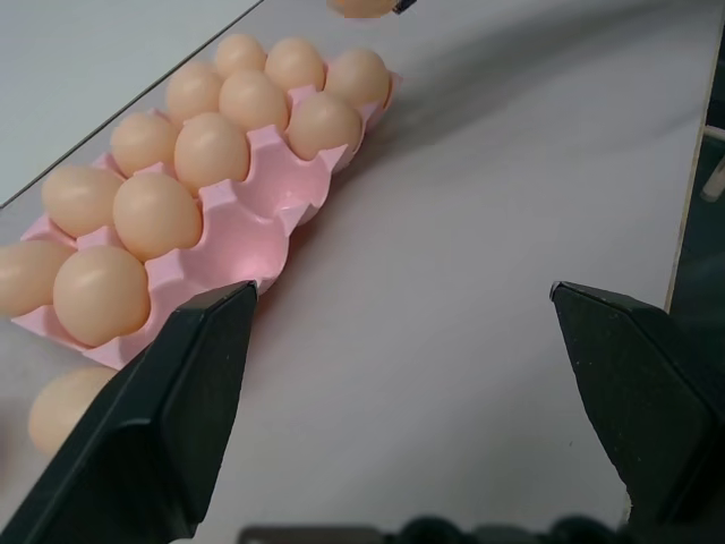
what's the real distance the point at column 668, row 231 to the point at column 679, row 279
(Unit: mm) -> 24
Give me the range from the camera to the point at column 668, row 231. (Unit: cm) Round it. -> 22
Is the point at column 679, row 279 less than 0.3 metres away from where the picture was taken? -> yep
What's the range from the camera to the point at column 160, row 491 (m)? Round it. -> 0.06
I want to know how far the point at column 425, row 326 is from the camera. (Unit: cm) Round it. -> 20
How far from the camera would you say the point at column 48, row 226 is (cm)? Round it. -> 22
